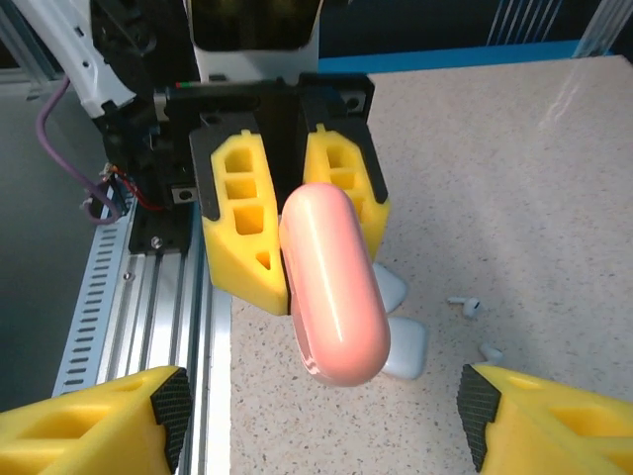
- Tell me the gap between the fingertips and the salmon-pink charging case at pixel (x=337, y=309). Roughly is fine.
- about 2 cm
